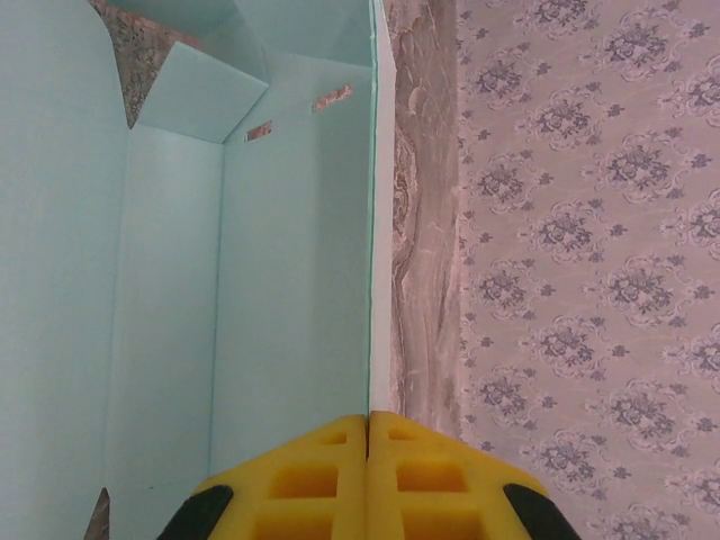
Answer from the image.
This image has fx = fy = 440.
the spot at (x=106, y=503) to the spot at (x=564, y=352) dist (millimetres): 411
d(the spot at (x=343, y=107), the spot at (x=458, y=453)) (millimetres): 113
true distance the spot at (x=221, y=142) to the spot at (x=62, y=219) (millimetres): 71
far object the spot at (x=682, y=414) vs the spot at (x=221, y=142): spot at (x=682, y=414)
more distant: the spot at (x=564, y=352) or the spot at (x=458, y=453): spot at (x=564, y=352)
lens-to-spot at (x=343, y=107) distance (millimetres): 144
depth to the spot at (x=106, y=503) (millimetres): 166
